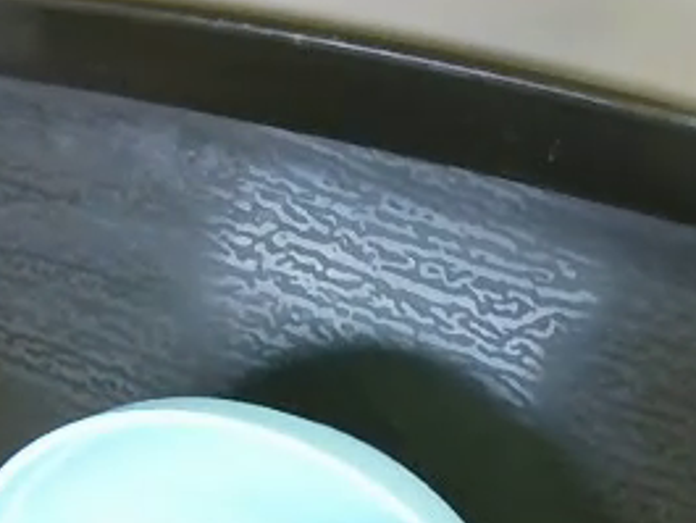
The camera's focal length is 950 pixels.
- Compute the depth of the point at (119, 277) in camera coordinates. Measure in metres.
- 0.201 metres
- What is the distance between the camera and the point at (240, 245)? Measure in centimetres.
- 19.1 centimetres
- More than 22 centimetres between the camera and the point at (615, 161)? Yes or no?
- No
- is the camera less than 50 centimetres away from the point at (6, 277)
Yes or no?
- Yes
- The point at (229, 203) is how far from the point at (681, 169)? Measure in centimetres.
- 8.8 centimetres
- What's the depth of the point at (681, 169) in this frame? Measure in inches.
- 6.0 inches
